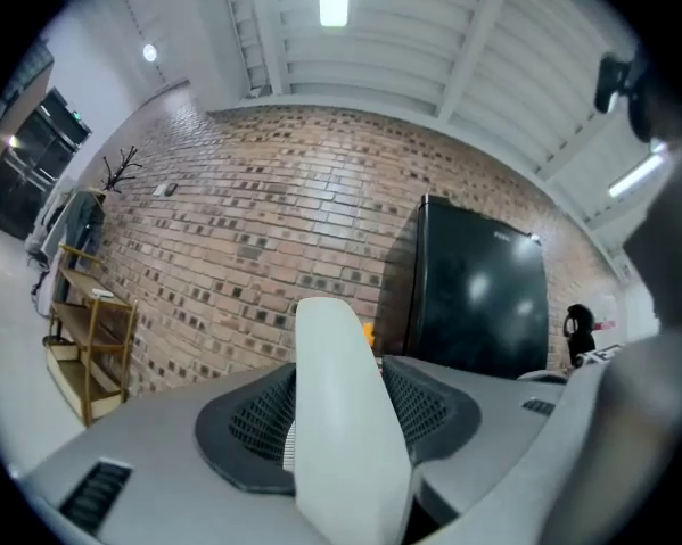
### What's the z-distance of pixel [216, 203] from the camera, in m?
0.778 meters

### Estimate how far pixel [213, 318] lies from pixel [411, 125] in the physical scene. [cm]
179.7 centimeters

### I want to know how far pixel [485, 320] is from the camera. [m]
0.279 meters

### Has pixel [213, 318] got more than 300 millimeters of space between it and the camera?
yep

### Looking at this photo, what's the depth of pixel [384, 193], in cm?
84.1 centimeters

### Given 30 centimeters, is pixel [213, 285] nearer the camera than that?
nope

